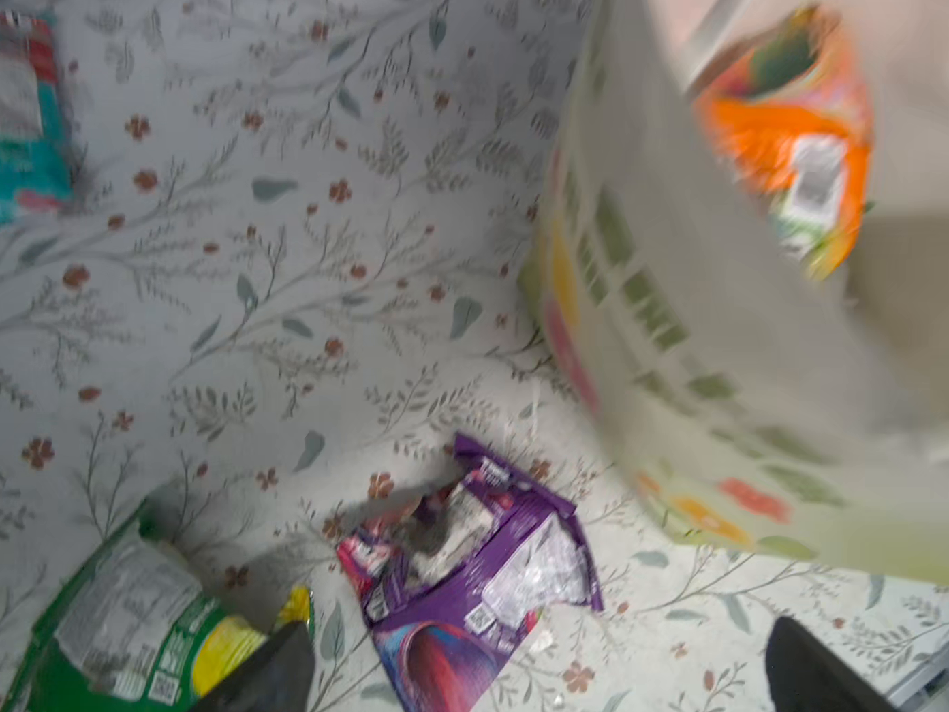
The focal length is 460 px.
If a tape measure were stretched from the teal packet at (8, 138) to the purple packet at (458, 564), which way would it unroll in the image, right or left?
Right.
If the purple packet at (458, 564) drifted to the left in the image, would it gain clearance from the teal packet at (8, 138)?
No.
